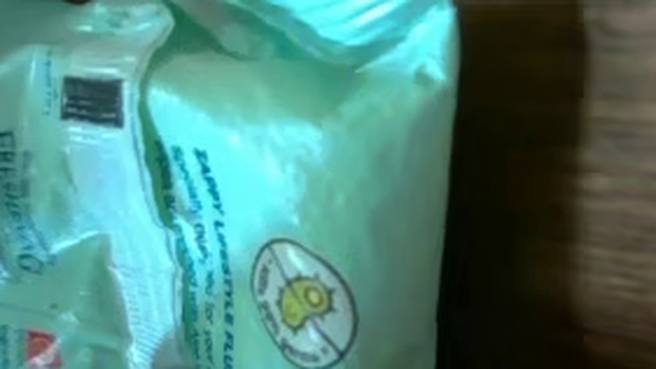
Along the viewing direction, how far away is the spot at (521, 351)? Maybe 8.6 centimetres.
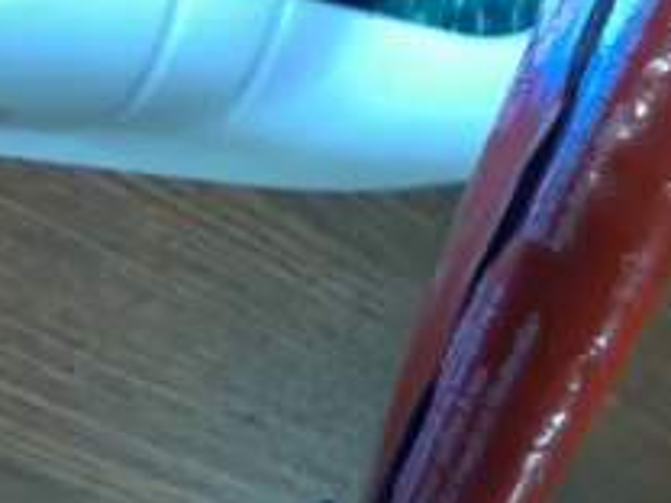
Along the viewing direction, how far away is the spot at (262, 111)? Maybe 11.2 centimetres.
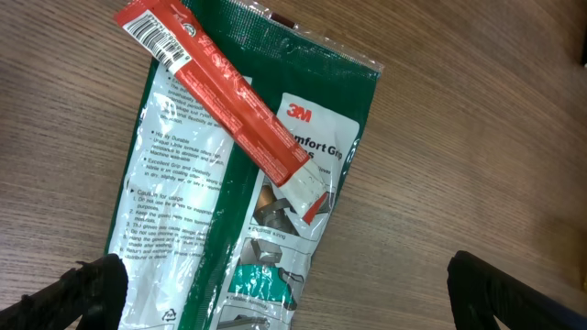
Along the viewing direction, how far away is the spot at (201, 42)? Maybe 15.3 centimetres.
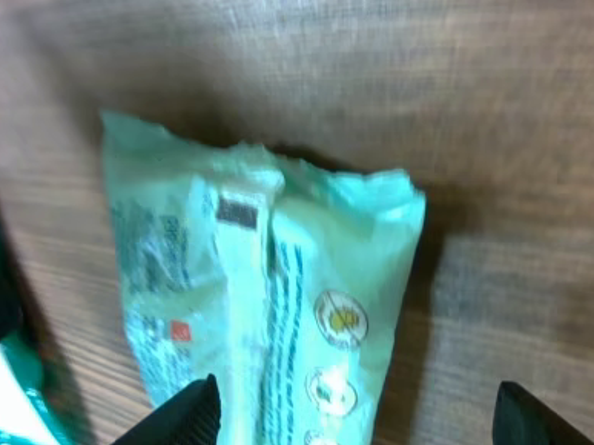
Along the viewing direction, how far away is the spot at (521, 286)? Maybe 9.9 centimetres.
